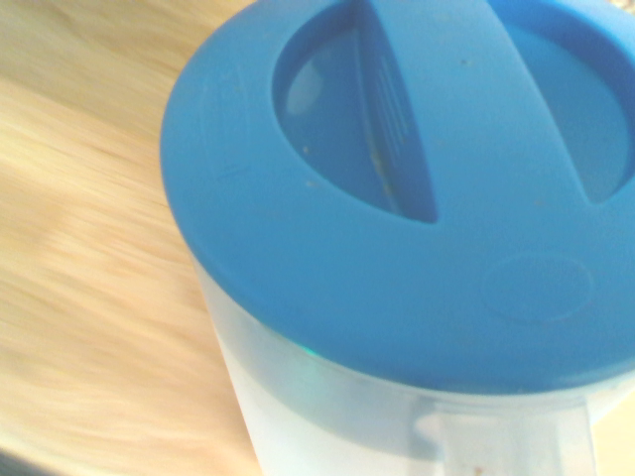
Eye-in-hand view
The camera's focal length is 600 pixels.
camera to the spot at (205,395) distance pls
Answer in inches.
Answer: 14.7
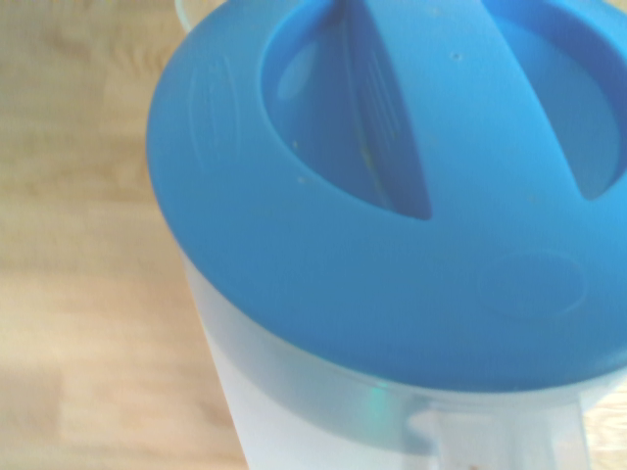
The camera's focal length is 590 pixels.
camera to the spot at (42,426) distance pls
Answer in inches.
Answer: 14.9
